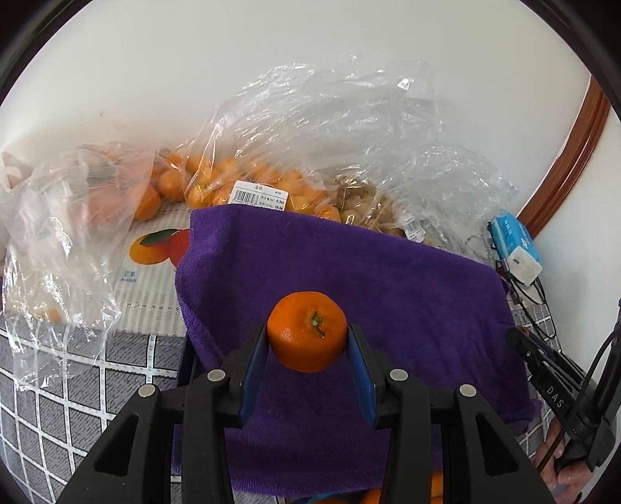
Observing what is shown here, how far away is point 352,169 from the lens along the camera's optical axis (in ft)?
0.861

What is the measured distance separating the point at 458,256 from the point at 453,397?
0.729ft

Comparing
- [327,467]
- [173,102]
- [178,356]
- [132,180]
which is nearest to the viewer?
[327,467]

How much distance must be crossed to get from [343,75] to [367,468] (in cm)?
31.2

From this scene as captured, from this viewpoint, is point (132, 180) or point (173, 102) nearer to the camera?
point (132, 180)

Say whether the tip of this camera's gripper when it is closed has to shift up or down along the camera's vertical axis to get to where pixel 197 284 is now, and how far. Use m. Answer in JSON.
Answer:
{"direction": "up", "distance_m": 0.024}

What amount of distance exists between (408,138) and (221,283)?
0.269m

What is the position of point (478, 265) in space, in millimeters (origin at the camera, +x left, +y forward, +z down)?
(-212, 240, -4)

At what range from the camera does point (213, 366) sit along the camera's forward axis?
129 millimetres

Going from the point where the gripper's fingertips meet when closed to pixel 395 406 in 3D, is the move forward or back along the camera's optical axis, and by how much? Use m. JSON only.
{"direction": "back", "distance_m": 0.066}

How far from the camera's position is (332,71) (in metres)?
0.154

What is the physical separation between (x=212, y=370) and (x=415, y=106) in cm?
33.8

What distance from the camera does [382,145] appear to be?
9.88 inches

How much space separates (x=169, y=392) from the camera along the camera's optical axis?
6.7 centimetres

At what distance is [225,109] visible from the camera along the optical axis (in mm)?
195

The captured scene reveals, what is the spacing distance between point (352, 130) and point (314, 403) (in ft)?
0.887

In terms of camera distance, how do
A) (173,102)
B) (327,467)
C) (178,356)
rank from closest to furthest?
(327,467)
(178,356)
(173,102)

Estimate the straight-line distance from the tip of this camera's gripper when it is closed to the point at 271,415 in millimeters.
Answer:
67

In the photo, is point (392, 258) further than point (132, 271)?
Yes

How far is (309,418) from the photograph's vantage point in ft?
0.459

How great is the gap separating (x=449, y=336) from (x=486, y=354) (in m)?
0.063

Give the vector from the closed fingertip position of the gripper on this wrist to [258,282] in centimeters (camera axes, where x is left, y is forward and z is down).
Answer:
(3.9, 6.0, -2.3)

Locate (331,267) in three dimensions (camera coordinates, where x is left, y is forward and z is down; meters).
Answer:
(-0.022, 0.219, -0.001)

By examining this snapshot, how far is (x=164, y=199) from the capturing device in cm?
22.1

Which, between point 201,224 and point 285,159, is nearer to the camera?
point 201,224

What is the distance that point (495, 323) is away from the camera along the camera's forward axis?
0.219 metres

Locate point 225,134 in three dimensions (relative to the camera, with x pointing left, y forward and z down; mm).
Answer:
(84, 208, -138)
